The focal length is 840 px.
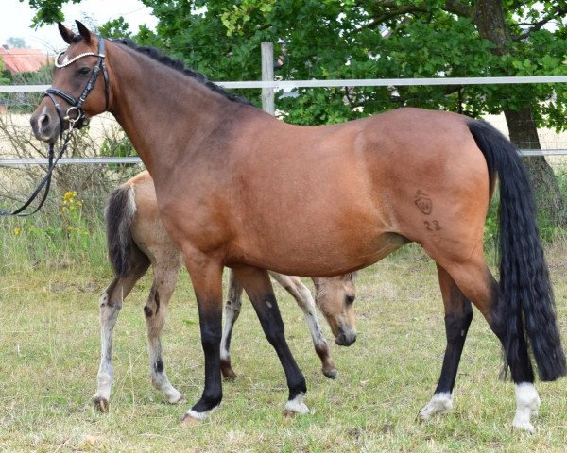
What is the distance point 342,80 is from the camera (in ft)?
28.6

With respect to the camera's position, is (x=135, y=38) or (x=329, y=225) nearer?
(x=329, y=225)

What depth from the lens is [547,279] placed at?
421 centimetres

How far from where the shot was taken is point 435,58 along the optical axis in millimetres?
8969

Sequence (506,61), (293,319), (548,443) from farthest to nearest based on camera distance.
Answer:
(506,61)
(293,319)
(548,443)

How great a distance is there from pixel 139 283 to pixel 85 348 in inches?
81.6

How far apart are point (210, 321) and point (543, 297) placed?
1.87 metres

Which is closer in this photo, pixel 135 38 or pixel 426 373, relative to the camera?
pixel 426 373

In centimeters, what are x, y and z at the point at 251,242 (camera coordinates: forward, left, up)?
(466, 18, -9)

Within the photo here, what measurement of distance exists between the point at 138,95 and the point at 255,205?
3.50 feet

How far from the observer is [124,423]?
4734 mm

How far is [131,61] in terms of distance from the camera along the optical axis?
197 inches

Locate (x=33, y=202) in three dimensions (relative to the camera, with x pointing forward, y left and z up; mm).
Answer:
(9367, 2802, 270)

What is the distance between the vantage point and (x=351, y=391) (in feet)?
17.7

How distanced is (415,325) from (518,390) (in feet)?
9.86

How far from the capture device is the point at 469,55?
9.09 m

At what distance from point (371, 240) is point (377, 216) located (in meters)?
0.14

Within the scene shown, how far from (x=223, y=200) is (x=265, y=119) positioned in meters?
0.57

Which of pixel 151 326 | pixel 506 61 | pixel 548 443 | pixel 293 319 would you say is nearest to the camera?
pixel 548 443

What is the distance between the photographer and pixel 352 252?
14.4ft

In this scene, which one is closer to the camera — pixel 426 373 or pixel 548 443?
pixel 548 443

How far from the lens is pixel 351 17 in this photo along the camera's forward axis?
9398 mm

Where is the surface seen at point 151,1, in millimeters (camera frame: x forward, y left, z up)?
(9734, 1536, 2626)
